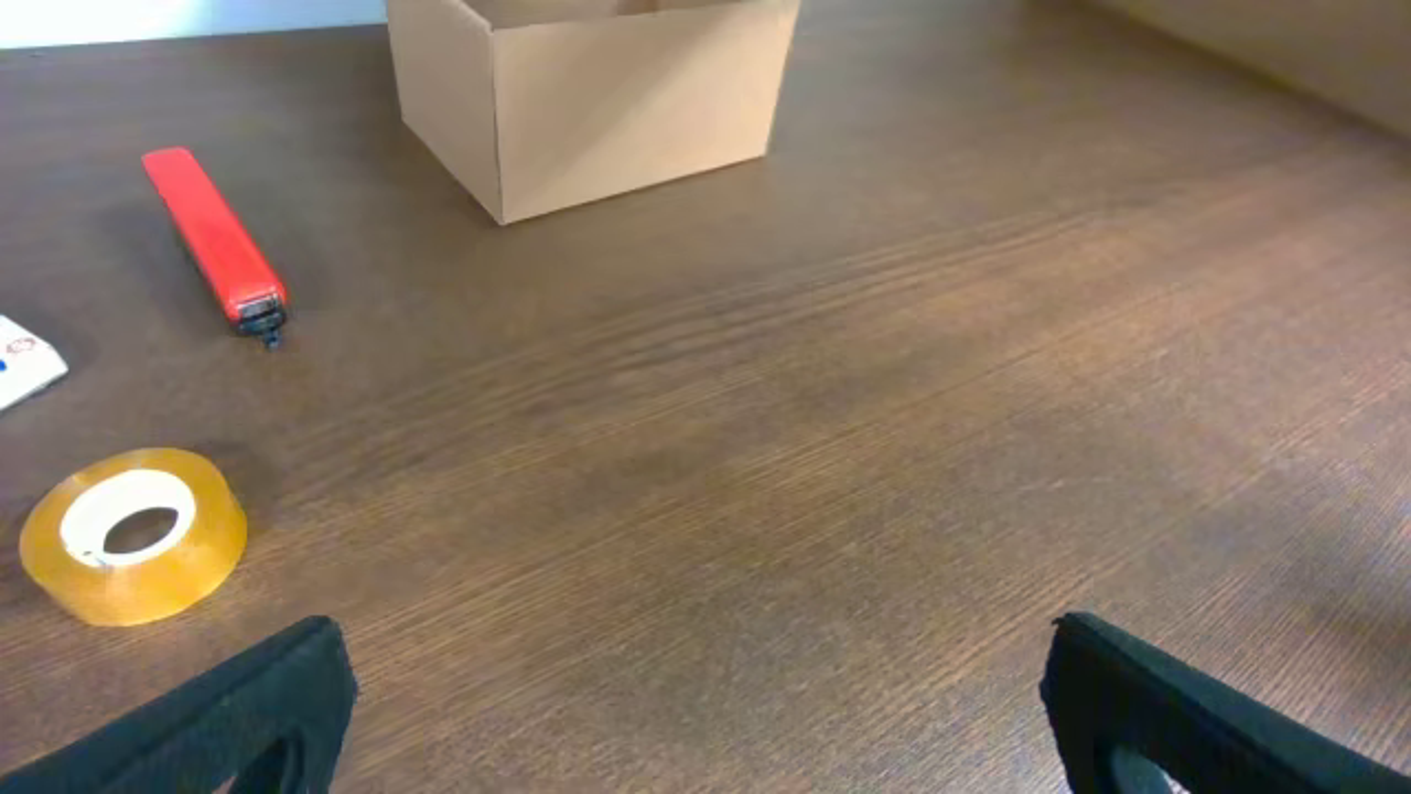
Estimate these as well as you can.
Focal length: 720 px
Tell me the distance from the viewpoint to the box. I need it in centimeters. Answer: That's 36.4 centimetres.
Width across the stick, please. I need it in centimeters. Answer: My estimate is 2.3 centimetres.
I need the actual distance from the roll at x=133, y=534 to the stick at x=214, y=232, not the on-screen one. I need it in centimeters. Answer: 12.8 centimetres or so.
